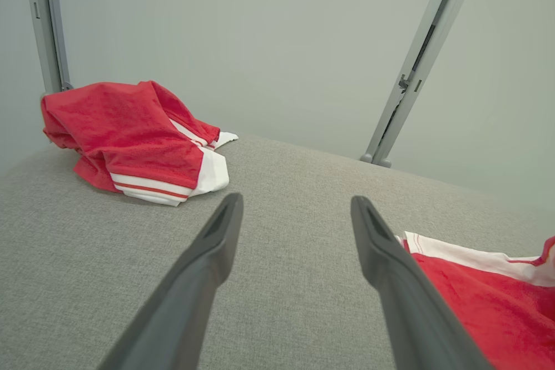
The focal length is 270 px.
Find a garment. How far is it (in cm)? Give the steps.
Pixel: (144, 144)
Endpoints: (122, 192), (150, 81)
Size in the image = sqrt((150 - 122)^2 + (192 - 81)^2) = 114 px
Real size ≈ 12.2 cm
Depth = focal length * real size / size in the image = 270 * 12.2 / 114 = 28.9 cm
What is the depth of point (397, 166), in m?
0.92
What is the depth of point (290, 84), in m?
0.80
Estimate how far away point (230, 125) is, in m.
0.87
